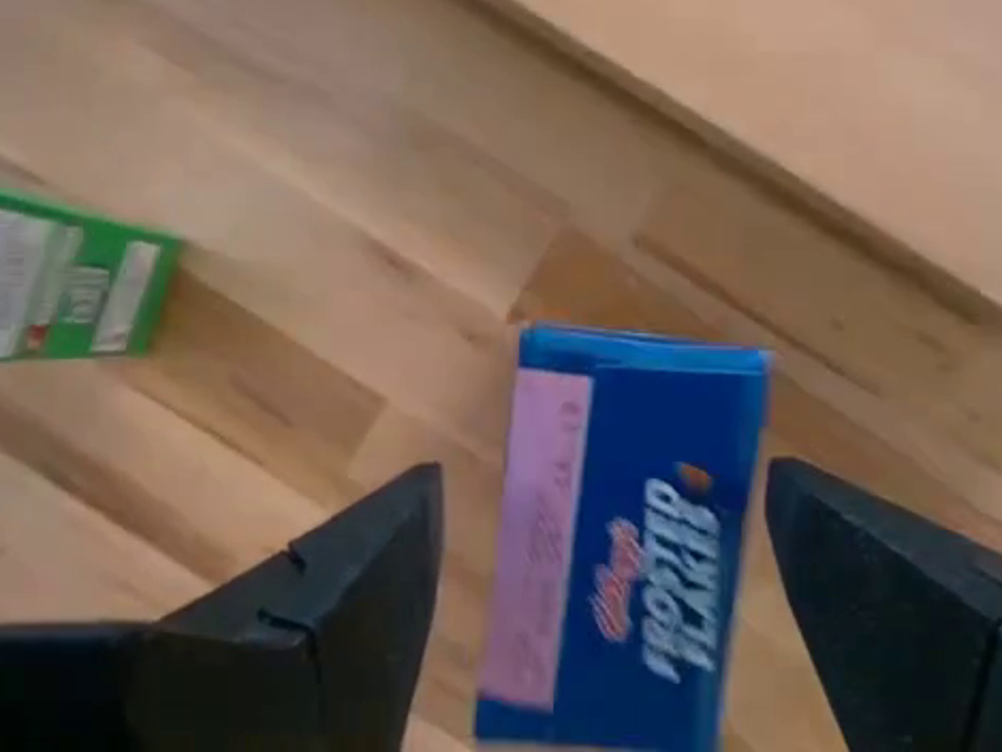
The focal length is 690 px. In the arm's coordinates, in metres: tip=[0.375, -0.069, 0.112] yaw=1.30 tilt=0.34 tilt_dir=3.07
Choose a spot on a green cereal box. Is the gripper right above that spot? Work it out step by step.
Green cereal box: at (3, 274)
Going straight down, the gripper lands at: (614, 485)
Offset right in the image ≈ -0.141 m
Offset up in the image ≈ 0.038 m
Image right, in the arm's axes = (cos(yaw), sin(yaw)) = (cos(1.30), sin(1.30)) = (0.267, 0.964)
Image up, in the arm's axes = (-sin(yaw), cos(yaw)) = (-0.964, 0.267)
Move = offset right · image right + offset up · image up = -0.141 · (0.267, 0.964) + 0.038 · (-0.964, 0.267) = (-0.074, -0.126) m
Goal = tip + move = (0.375, -0.069) + (-0.074, -0.126) = (0.301, -0.195) m
Length of the move = √((-0.074)² + (-0.126)²) = 0.146 m
Lined up (within 0.02 m)? 0.146 ≥ 0.02, so no
